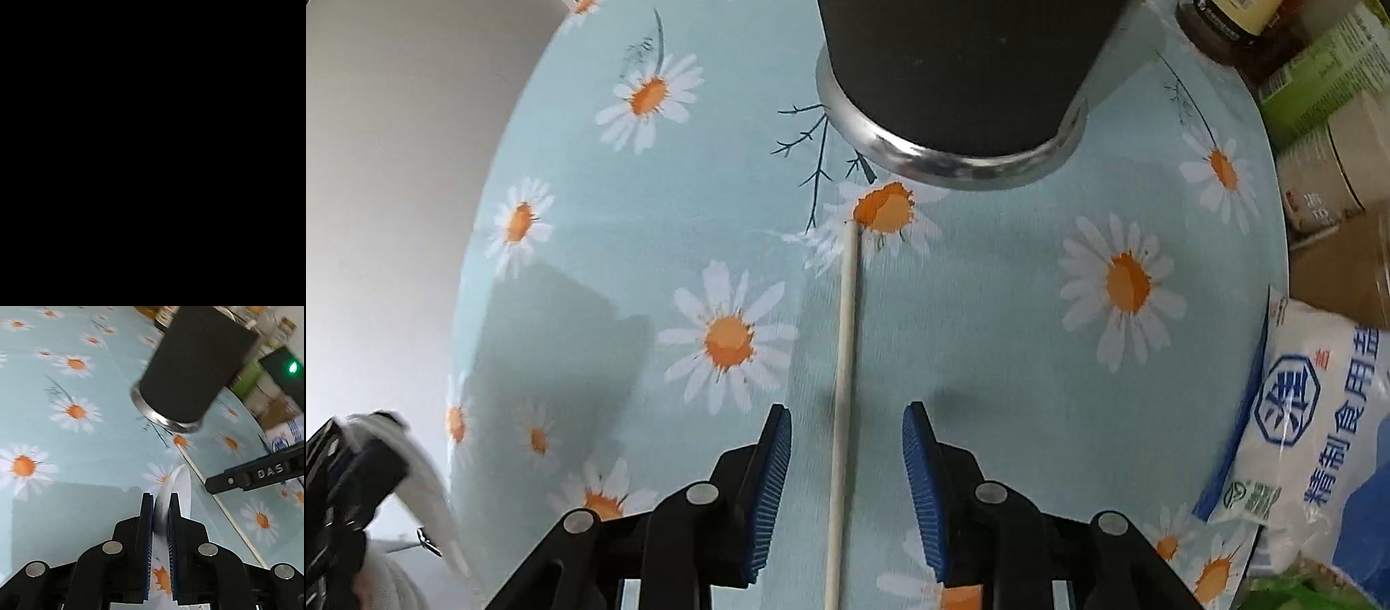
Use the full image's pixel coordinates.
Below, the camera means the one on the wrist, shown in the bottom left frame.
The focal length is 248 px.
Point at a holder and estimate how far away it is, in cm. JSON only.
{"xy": [196, 372], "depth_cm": 28.1}
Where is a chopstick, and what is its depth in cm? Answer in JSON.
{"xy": [224, 511], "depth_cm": 26.8}
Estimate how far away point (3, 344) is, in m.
0.29
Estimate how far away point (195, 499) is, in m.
0.26
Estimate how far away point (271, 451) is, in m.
0.41
